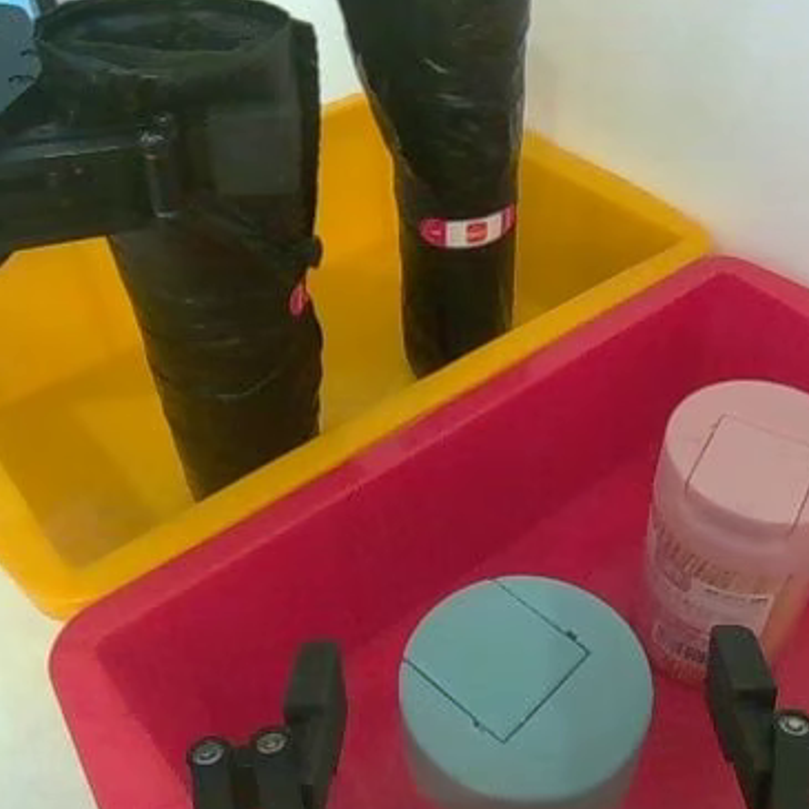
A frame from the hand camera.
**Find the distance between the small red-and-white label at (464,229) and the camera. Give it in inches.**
11.2

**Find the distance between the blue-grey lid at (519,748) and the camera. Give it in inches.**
6.1

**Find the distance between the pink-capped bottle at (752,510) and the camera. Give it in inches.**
7.8

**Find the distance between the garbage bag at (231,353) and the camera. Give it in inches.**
8.9

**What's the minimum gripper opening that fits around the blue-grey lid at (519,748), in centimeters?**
4.7

